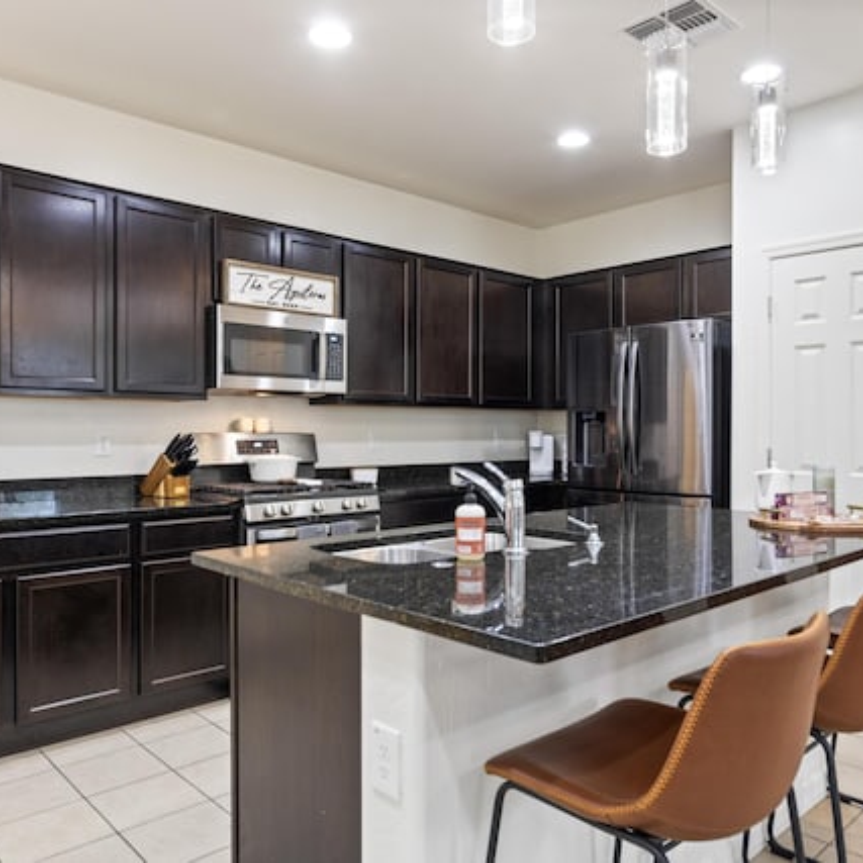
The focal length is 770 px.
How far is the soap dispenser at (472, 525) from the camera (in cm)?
184.2
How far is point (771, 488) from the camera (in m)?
2.695
